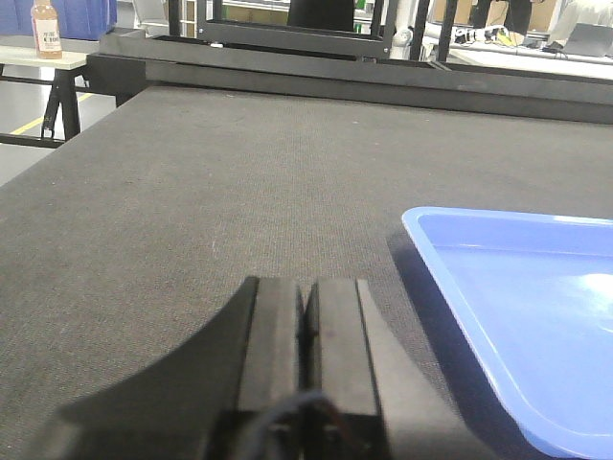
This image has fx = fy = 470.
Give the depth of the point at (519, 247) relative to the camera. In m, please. about 0.448 m
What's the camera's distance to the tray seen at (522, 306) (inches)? about 14.6 in
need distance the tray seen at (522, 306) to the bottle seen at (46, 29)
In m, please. about 1.372 m
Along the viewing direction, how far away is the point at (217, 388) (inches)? about 2.7 in
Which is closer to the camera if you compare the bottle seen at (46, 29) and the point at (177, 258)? the point at (177, 258)
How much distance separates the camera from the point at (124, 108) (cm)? about 78.4 cm
